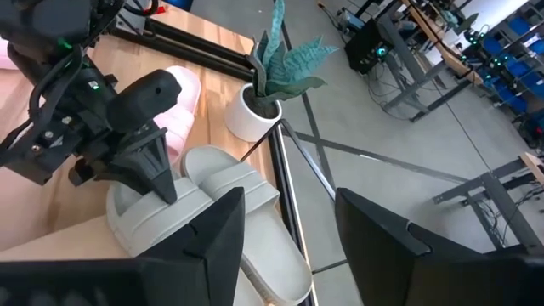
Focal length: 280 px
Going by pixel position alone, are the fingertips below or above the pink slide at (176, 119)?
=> In the photo, the fingertips are below the pink slide at (176, 119).
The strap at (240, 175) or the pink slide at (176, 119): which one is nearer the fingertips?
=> The jaws are nearer to one of the strap at (240, 175) and the pink slide at (176, 119), namely the strap.
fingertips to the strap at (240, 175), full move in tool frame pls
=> The hand-frame displacement from the fingertips to the strap at (240, 175) is 53 mm to the left, 114 mm down and 259 mm forward.
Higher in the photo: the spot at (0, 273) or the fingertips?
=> In the photo, the fingertips appear higher than the spot at (0, 273).
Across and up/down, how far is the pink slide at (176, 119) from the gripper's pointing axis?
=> The sideways and vertical offset from the gripper's axis to the pink slide at (176, 119) is 160 mm to the left and 52 mm down.
